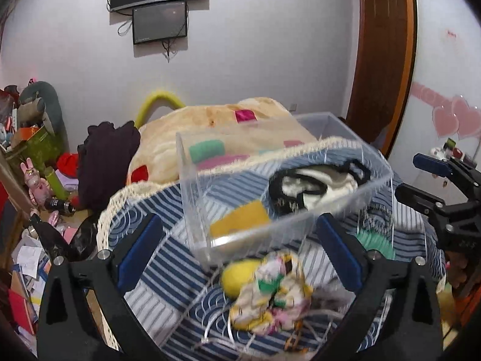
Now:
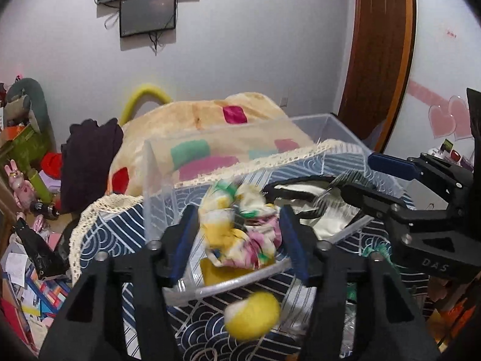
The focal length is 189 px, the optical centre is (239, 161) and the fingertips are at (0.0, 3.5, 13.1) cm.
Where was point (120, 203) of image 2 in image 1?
[147, 189]
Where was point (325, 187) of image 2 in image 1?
[326, 171]
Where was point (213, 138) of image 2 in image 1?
[228, 139]
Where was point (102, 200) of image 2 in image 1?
[130, 187]
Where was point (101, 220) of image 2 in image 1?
[129, 204]
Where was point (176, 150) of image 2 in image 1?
[195, 149]
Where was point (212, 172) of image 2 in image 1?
[229, 164]
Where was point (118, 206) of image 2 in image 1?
[145, 192]
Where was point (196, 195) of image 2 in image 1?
[217, 181]
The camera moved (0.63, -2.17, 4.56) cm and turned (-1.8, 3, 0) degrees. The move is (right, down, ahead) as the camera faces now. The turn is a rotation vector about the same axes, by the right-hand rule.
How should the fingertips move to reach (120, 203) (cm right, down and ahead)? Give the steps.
Match in image 1: (147, 189)
Lens distortion: too large to triangulate
Estimated depth ≈ 22.4 cm
Right of the camera ≈ -16.8 cm
Down from the camera ≈ 5.9 cm
Offset = (right, down, depth) − fingertips = (-16.8, 5.9, 22.4) − (0.0, 3.5, 13.1) = (-16.8, 2.4, 9.3) cm
Is that point where the fingertips would close? no
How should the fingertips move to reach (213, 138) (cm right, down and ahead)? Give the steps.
Match in image 1: (228, 139)
Lens distortion: small
Corrected for the turn = (228, 139) rotated by (1.8, -3, 0) degrees = (218, 133)
Disparity in x = 218 − 213 = 5 px, too small to triangulate
Estimated depth ≈ 21.7 cm
Right of the camera = (x − centre x) × depth / focal length = (213 − 239) × 21.7 / 189 = -3.0 cm
Down from the camera = (y − centre y) × depth / focal length = (138 − 161) × 21.7 / 189 = -2.6 cm
Offset = (right, down, depth) − fingertips = (-3.0, -2.6, 21.7) − (0.0, 3.5, 13.1) = (-3.0, -6.1, 8.6) cm
Is that point where the fingertips would close? no
